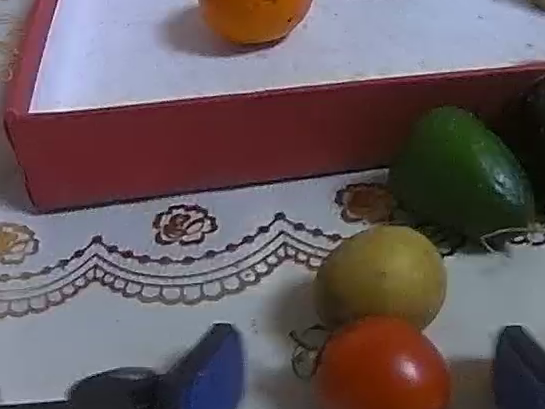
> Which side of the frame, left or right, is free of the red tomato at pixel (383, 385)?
left
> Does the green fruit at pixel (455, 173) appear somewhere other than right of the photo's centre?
no
